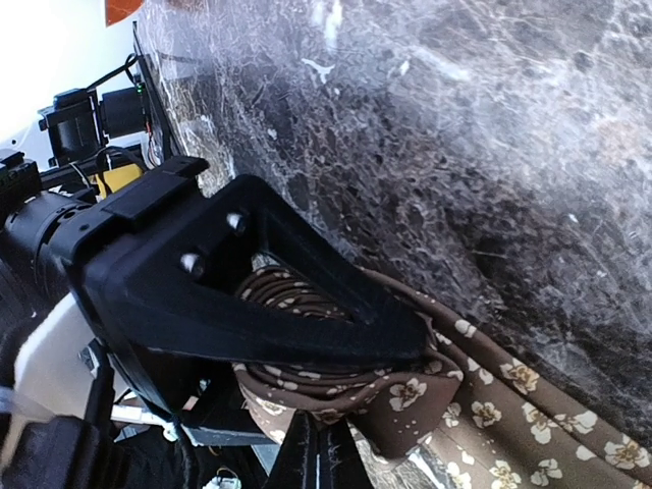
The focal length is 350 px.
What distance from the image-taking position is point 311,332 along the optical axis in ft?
0.271

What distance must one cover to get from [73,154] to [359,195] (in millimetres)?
388

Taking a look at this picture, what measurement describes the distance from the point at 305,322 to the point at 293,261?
0.027 m

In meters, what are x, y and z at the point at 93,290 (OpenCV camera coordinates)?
(-0.057, 0.012, 0.076)

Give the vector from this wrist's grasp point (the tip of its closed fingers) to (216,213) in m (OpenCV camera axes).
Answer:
(-0.030, -0.061, 0.007)

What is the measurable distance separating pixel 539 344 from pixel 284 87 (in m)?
0.119

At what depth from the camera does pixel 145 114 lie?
377 millimetres

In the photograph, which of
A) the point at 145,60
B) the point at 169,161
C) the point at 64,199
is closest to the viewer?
the point at 169,161

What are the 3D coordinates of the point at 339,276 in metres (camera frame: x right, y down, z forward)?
(0.007, 0.009, 0.099)

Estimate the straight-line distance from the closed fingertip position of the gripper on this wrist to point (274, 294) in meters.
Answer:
0.041

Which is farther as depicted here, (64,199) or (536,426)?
(64,199)

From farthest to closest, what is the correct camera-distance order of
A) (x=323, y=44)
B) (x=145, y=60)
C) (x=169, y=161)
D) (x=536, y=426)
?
(x=145, y=60)
(x=169, y=161)
(x=323, y=44)
(x=536, y=426)

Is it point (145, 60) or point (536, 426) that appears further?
point (145, 60)

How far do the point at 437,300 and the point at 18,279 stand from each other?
0.590ft

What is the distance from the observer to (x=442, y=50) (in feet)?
0.210

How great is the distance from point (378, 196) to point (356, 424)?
6.5 cm

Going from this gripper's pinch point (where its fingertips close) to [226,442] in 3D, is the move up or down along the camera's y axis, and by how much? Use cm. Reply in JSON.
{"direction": "down", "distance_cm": 2.6}

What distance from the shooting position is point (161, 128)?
0.341m

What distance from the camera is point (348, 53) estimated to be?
8.8 cm

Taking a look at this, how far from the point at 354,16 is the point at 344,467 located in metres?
0.111

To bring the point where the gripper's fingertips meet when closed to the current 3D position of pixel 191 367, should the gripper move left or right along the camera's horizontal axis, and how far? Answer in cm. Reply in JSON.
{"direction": "left", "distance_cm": 4.8}

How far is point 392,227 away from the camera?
0.097m

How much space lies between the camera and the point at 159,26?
0.289 m

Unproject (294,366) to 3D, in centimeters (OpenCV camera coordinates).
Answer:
(-0.6, 3.2, 8.8)

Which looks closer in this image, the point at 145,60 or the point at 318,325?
the point at 318,325

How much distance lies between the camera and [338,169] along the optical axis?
111 mm

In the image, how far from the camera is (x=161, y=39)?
28.9 centimetres
